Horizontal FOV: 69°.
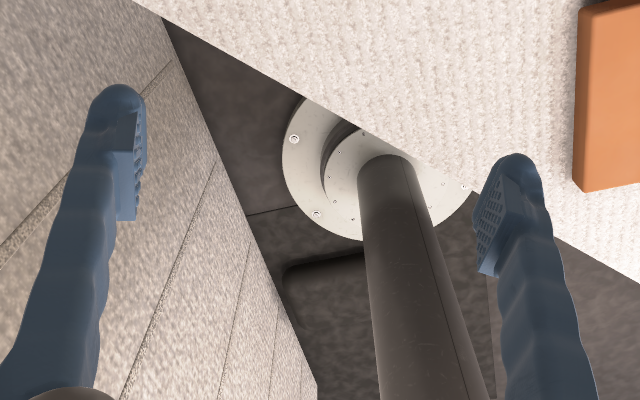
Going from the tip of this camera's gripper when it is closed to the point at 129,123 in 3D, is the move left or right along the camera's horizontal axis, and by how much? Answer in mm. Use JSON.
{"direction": "left", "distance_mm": 59}

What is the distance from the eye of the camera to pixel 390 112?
1.513ft

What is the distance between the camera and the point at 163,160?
95.3cm

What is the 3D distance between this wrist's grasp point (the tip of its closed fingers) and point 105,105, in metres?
0.075

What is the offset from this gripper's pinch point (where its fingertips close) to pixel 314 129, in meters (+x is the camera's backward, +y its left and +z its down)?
(-1.029, 0.014, -0.165)

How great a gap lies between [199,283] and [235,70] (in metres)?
0.531

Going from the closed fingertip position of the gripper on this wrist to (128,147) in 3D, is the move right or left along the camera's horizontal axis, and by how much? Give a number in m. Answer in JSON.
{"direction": "left", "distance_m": 0.054}

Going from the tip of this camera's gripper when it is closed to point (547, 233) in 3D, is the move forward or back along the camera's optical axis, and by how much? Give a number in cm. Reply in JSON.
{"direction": "back", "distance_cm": 3.6}

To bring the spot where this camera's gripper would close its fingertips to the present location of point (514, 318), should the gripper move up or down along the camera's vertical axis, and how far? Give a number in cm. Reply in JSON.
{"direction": "down", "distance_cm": 4.6}

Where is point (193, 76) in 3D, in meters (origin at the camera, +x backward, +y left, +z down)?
(-1.179, 0.318, -0.310)

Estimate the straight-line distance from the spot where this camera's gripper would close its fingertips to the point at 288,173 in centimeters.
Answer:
110.6

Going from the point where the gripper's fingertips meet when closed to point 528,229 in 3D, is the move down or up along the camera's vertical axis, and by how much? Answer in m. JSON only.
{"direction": "down", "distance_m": 0.025}

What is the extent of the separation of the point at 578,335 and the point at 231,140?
1.222 metres

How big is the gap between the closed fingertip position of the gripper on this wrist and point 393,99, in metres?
0.298

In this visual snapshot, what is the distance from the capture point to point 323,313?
149.6cm

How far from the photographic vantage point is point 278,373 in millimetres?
1398

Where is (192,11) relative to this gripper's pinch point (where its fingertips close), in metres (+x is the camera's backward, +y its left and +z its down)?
(-0.235, 0.112, -0.149)

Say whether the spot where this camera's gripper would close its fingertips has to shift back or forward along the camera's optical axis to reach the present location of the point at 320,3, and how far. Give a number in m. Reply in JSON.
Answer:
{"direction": "forward", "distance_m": 0.231}

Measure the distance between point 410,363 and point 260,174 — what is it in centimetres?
80.5

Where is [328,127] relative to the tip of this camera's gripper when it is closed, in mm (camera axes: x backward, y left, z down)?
(-1026, -22, -170)
